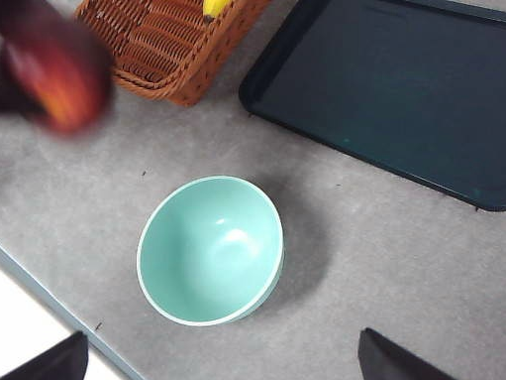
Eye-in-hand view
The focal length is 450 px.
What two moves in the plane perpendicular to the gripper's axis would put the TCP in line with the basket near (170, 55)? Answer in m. left: 0.058 / up: 0.080
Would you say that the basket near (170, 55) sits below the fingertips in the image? No.
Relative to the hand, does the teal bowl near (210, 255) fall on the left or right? left
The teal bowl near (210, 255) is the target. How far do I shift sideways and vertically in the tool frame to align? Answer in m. left: 0.012 / down: 0.085
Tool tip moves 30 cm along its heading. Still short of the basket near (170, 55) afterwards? Yes.
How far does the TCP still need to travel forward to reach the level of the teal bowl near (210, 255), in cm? 25.7
